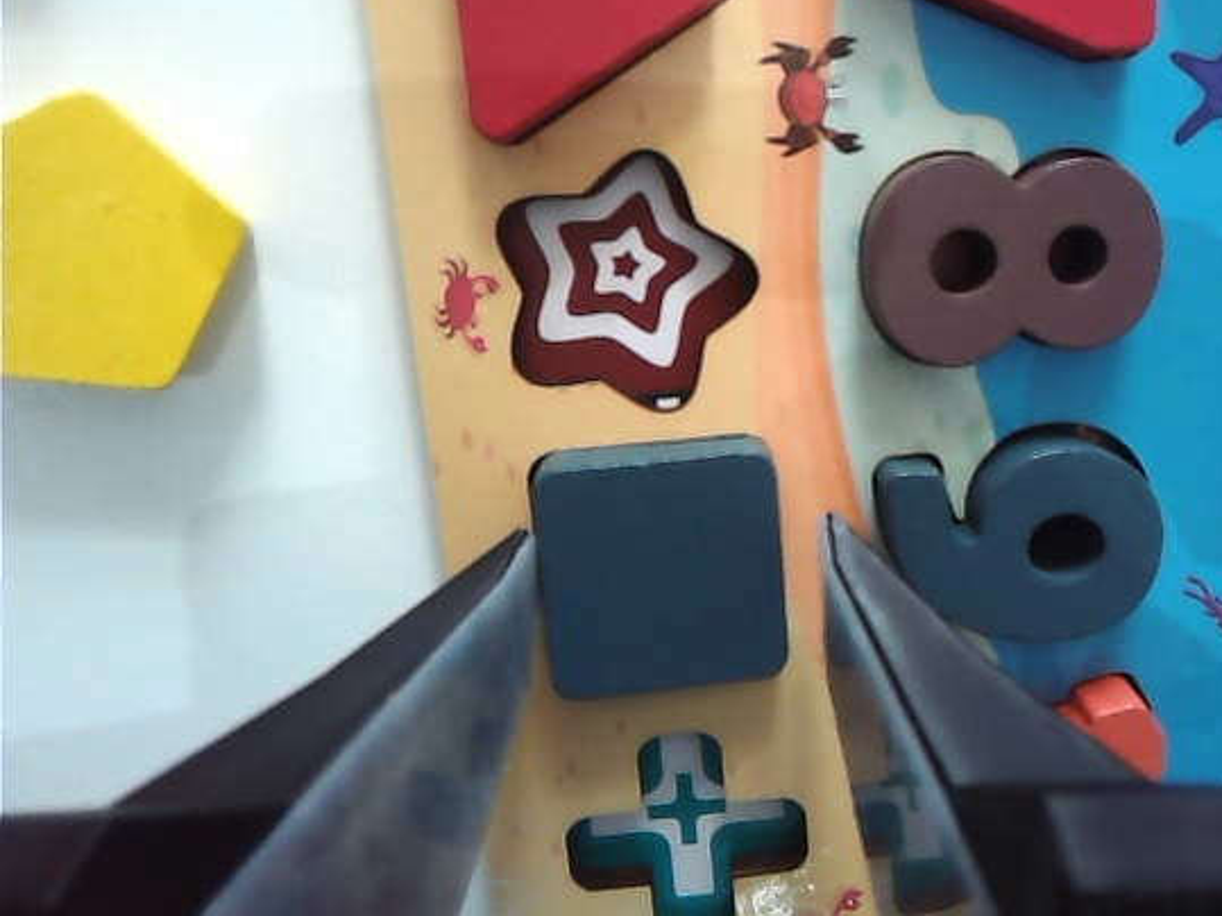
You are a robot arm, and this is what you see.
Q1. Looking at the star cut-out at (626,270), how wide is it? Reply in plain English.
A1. roughly 3.3 centimetres

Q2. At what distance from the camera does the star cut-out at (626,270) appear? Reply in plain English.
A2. Estimated at 14.2 centimetres.

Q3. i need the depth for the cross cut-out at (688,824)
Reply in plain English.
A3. Roughly 15.2 centimetres from the viewpoint.

